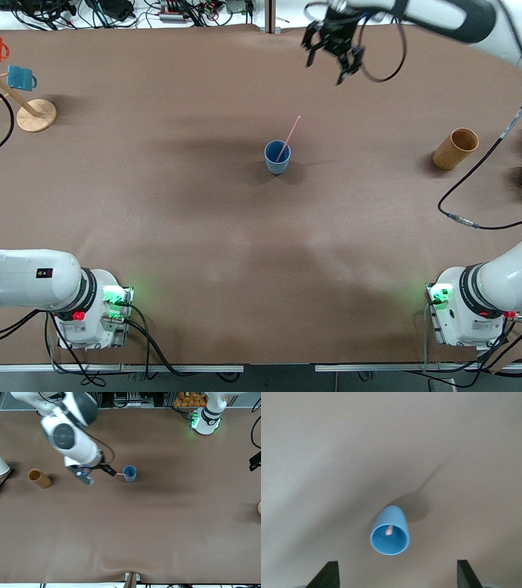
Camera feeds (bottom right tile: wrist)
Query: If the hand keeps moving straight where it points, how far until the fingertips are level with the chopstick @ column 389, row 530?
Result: Still 11.9 inches.
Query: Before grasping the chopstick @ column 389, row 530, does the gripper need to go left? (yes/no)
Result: yes
